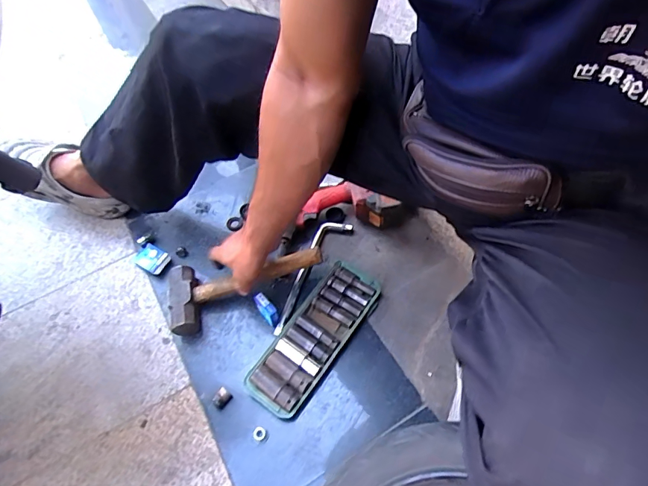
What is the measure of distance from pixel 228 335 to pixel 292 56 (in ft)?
1.57

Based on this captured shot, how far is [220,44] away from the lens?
504 mm

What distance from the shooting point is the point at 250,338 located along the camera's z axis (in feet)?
2.36

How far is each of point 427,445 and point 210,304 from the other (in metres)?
0.42

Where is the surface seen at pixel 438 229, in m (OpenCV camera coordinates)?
(0.214, -0.026, 0.786)

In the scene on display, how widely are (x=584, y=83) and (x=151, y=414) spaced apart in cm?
69.1

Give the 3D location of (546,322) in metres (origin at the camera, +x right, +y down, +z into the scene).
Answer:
(0.124, 0.044, 0.234)

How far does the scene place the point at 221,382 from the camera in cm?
66.9

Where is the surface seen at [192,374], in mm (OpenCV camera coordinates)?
(-214, 215, 688)

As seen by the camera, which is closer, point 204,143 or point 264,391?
point 204,143

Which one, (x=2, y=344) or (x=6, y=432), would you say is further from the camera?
(x=2, y=344)

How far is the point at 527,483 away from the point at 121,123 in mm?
683

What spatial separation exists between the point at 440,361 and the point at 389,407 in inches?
4.33

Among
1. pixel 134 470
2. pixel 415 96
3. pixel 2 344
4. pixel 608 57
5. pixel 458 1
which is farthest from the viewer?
pixel 2 344

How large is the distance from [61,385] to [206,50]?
57.9cm

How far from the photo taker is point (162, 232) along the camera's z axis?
33.53 inches

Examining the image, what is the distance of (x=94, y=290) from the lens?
2.602 ft

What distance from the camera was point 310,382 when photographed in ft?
2.14

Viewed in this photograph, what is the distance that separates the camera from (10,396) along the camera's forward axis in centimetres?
68.2

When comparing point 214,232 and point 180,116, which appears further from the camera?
point 214,232

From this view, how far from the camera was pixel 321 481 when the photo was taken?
597 millimetres

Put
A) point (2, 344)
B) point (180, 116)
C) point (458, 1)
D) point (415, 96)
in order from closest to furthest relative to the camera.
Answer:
point (458, 1), point (415, 96), point (180, 116), point (2, 344)

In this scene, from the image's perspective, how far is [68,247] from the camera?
84.9 cm
